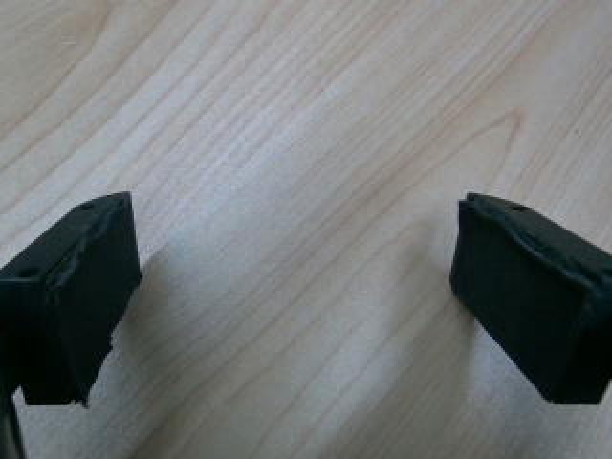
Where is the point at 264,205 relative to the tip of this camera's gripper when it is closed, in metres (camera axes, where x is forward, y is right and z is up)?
(0.002, -0.006, 0.002)

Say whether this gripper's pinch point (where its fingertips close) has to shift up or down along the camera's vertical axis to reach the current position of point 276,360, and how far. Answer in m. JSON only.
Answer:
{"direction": "down", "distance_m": 0.034}

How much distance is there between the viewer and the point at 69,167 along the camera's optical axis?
0.109 m

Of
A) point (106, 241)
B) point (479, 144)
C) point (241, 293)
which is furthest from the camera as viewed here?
point (479, 144)

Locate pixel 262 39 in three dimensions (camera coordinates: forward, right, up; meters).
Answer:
(0.135, -0.014, 0.062)

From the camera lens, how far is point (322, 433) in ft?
0.289

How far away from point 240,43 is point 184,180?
5.4cm

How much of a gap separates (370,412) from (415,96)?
0.298 feet

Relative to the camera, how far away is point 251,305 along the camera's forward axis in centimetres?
9.8

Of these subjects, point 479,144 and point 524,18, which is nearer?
point 479,144

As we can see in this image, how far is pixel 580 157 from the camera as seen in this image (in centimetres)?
12.5

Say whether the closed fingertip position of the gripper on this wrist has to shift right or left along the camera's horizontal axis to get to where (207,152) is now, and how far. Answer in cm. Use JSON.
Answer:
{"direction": "left", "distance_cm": 2.3}

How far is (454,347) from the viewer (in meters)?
0.099

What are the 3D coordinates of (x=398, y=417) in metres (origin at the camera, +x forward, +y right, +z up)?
(0.091, 0.020, -0.041)

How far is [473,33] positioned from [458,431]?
12.3 centimetres

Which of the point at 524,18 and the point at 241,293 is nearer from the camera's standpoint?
the point at 241,293

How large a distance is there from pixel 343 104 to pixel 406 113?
0.062 ft

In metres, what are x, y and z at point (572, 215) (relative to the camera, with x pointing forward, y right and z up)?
(0.117, 0.071, 0.004)

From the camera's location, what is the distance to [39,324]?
5.7 cm

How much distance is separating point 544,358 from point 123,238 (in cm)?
8.0

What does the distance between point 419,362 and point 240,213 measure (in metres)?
0.056

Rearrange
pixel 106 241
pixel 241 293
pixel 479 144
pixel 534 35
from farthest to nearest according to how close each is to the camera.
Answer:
pixel 534 35 → pixel 479 144 → pixel 241 293 → pixel 106 241

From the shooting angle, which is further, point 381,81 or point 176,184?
point 381,81

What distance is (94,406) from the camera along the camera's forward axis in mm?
85

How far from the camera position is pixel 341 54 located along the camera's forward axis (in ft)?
0.442

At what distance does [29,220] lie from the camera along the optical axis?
0.101 meters

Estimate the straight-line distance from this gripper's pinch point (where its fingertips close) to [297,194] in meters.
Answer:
0.007
